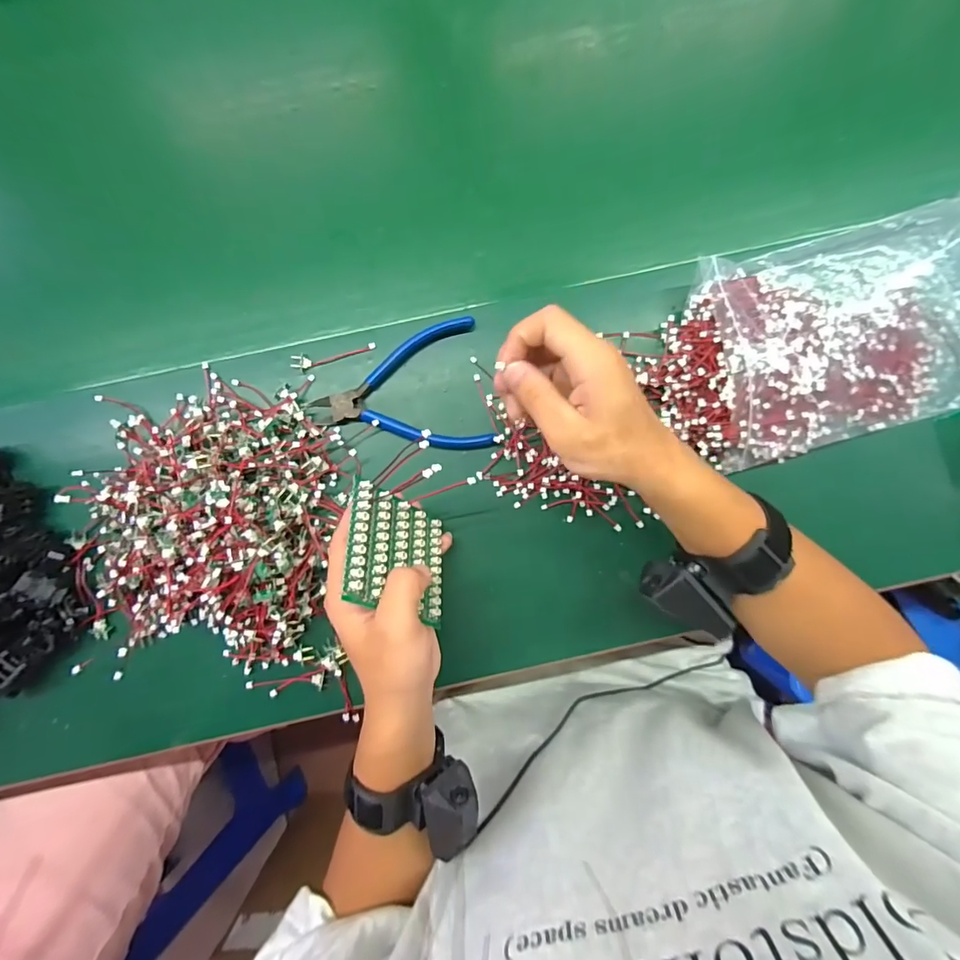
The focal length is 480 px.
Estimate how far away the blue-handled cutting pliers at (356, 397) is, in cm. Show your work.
Edges: (310, 403), (495, 443)
True span across the line of sight: about 15.2 cm
Span in the image = sqrt((495 - 310)^2 + (443 - 403)^2) = 189 px
Depth = focal length * true span / span in the image = 480 * 15.2 / 189 = 38.6 cm
